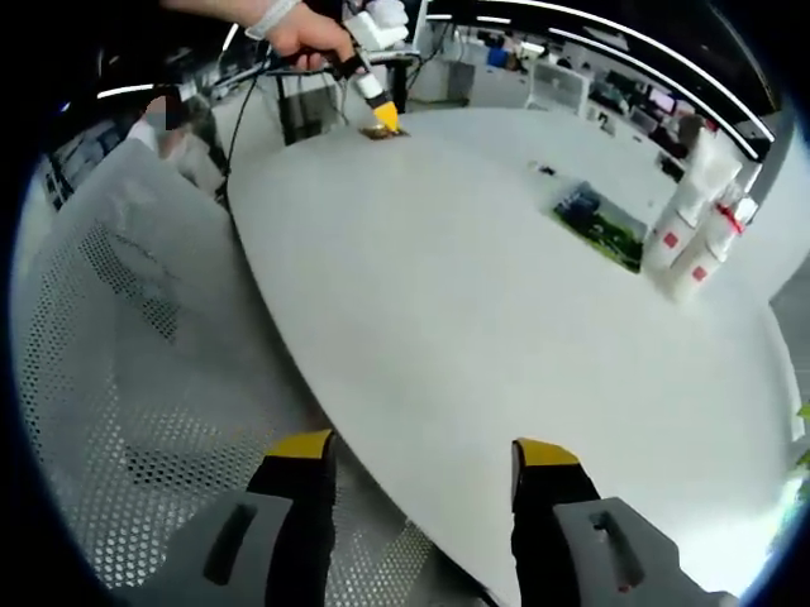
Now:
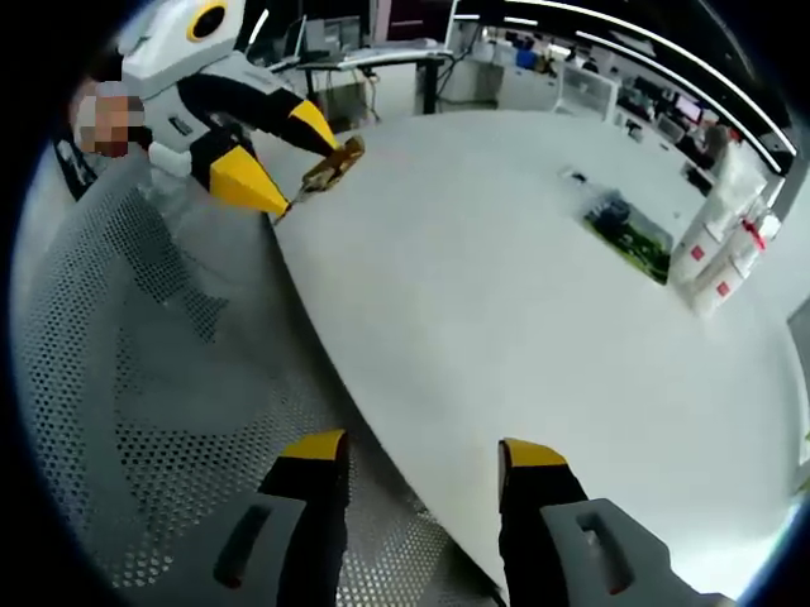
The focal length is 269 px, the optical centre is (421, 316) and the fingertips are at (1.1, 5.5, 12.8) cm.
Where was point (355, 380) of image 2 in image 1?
[327, 388]
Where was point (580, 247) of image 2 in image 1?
[552, 240]
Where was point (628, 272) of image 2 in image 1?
[601, 263]
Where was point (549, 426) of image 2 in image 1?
[543, 421]
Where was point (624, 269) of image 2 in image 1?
[597, 260]
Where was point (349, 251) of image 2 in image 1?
[315, 256]
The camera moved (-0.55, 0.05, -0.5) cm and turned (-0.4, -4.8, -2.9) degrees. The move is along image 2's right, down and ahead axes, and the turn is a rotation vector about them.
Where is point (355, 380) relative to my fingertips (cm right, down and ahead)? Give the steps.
In image 1: (327, 388)
Lens distortion: small
Corrected for the turn = (327, 388) rotated by (0.4, 4.8, 2.9) degrees = (348, 380)
Shift in x = 348 − 355 = -7 px, too small to triangulate
Depth by eye ≈ 14.7 cm
Right of the camera ≈ -3.8 cm
Down from the camera ≈ 3.6 cm
Offset = (right, down, depth) − fingertips = (-3.8, 3.6, 14.7) − (1.1, 5.5, 12.8) = (-4.9, -1.9, 1.9) cm
Between the fingers? no
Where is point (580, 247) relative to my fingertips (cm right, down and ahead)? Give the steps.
In image 1: (552, 240)
Lens distortion: too large to triangulate
Depth by eye ≈ 21.4 cm
Right of the camera ≈ 14.8 cm
Down from the camera ≈ -6.5 cm
Offset = (right, down, depth) − fingertips = (14.8, -6.5, 21.4) − (1.1, 5.5, 12.8) = (13.7, -12.0, 8.6) cm
Between the fingers? no
